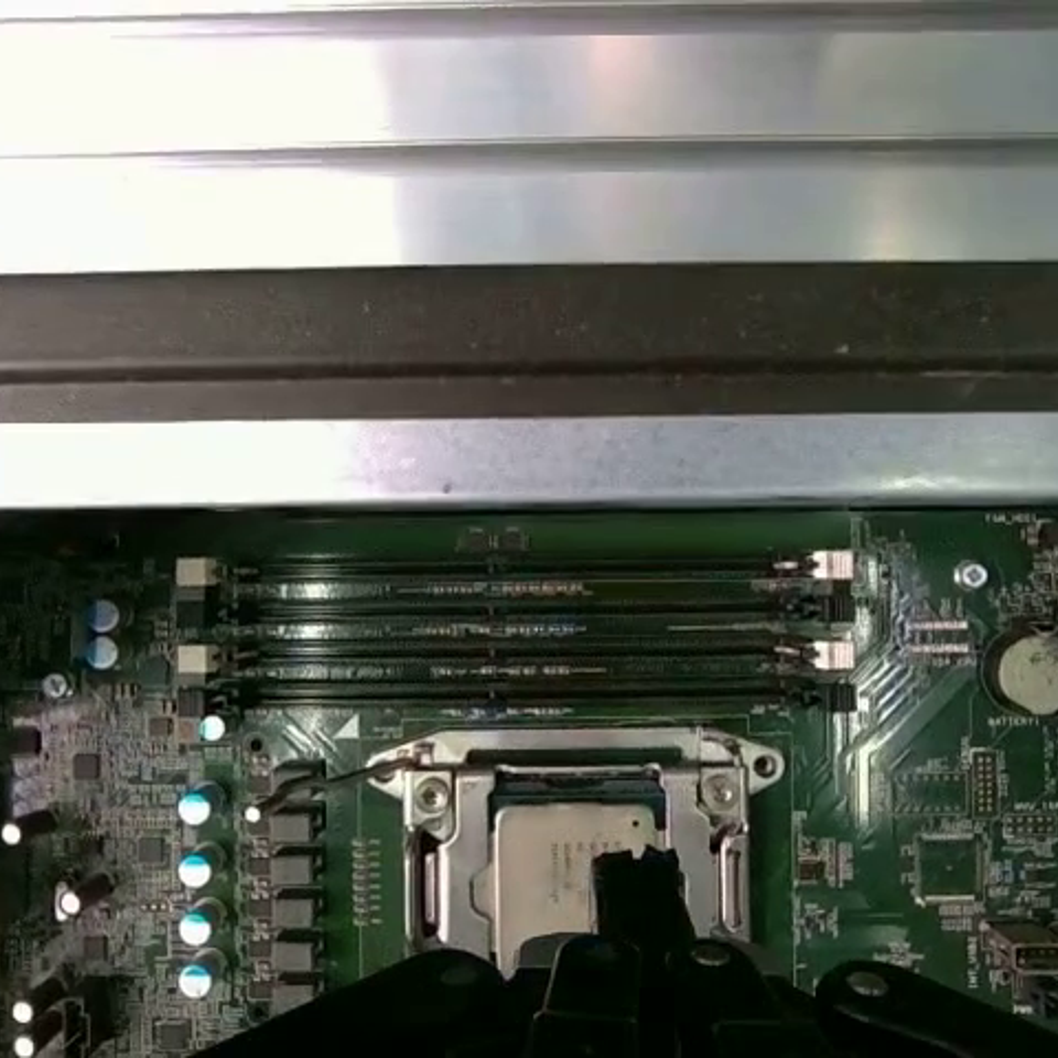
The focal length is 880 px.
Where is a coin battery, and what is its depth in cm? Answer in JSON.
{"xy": [1026, 671], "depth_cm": 21.0}
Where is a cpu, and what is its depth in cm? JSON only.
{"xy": [541, 871], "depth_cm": 20.8}
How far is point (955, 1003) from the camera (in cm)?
9.9
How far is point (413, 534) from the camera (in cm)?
21.7
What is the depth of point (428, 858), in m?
0.21
